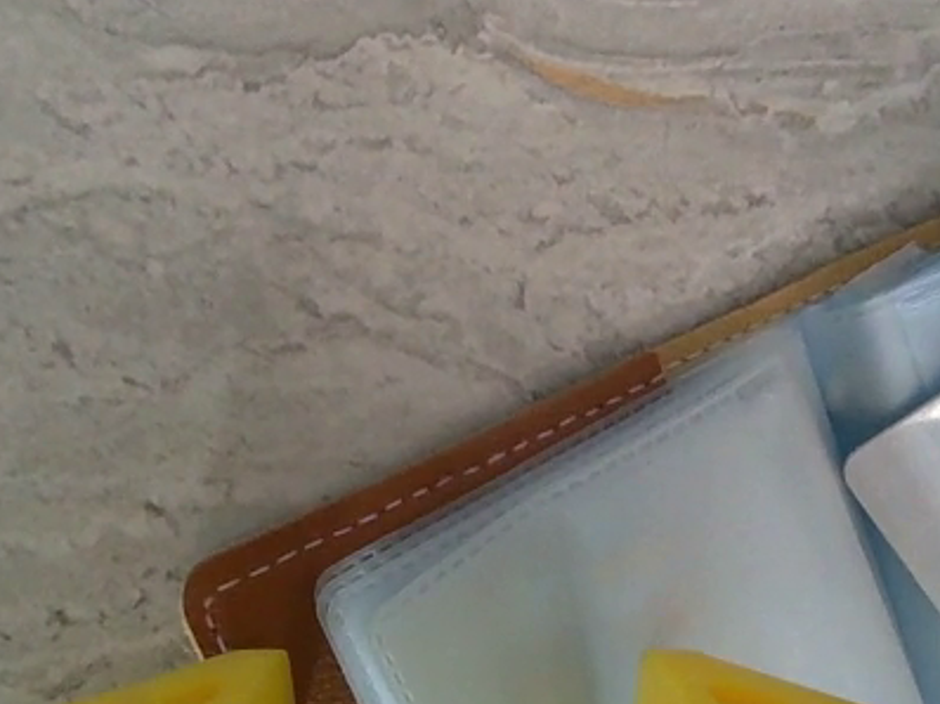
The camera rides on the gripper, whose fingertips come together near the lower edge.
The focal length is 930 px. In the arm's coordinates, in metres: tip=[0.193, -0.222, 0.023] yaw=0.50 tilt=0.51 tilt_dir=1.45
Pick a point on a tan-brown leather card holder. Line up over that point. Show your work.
Tan-brown leather card holder: pixel (246, 598)
Where the gripper would land: (463, 702)
Gap right in the image ≈ -0.021 m
Gap up in the image ≈ 0.010 m
Image right, in the arm's axes = (cos(yaw), sin(yaw)) = (cos(0.50), sin(0.50)) = (0.878, 0.479)
Image up, in the arm's axes = (-sin(yaw), cos(yaw)) = (-0.479, 0.878)
Move = gap right * image right + gap up * image up = -0.021 * (0.878, 0.479) + 0.010 * (-0.479, 0.878) = (-0.023, -0.001) m
Goal = tip + move = (0.193, -0.222) + (-0.023, -0.001) = (0.170, -0.223) m
Length of the move = sqrt((-0.023)^2 + (-0.001)^2) = 0.023 m
Lined up before the move (within 0.02 m)? 0.023 >= 0.02, so no
